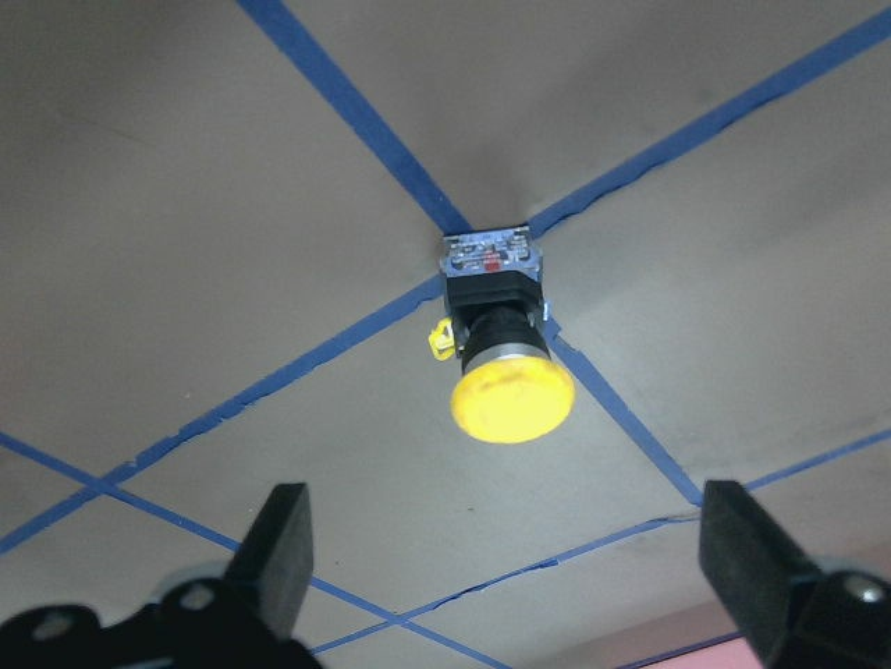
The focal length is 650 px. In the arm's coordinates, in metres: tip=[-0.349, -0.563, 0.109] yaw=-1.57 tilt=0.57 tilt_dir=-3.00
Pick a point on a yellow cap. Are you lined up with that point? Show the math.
Yellow cap: at (511, 400)
Going straight down, the gripper lands at: (481, 340)
Gap right in the image ≈ 0.007 m
Gap up in the image ≈ -0.014 m
Image right, in the arm's axes = (cos(yaw), sin(yaw)) = (cos(-1.57), sin(-1.57)) = (0.001, -1.000)
Image up, in the arm's axes = (-sin(yaw), cos(yaw)) = (1.000, 0.001)
Move = gap right × image right + gap up × image up = 0.007 × (0.001, -1.000) + (-0.014) × (1.000, 0.001) = (-0.014, -0.007) m
Goal = tip + move = (-0.349, -0.563) + (-0.014, -0.007) = (-0.363, -0.570) m
Length of the move = √((-0.014)² + (-0.007)²) = 0.016 m
Lined up (within 0.02 m)? 0.016 < 0.02, so yes
